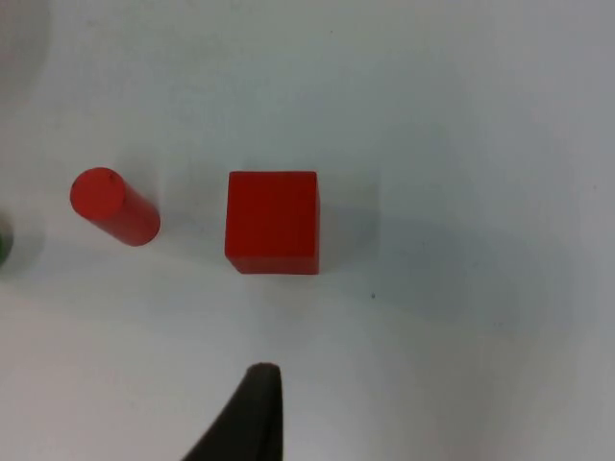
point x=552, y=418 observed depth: 31.8 cm
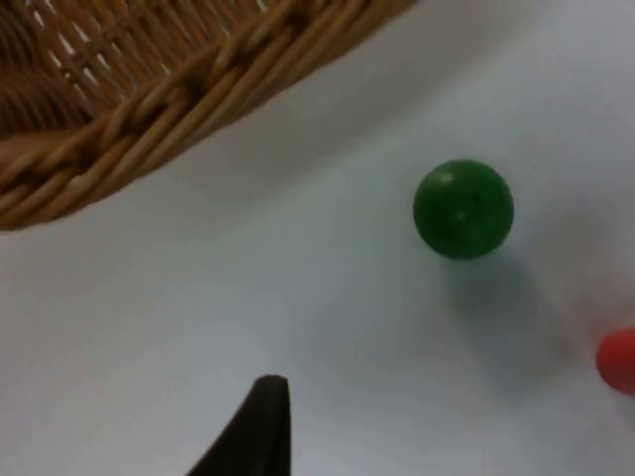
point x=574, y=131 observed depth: 30.2 cm
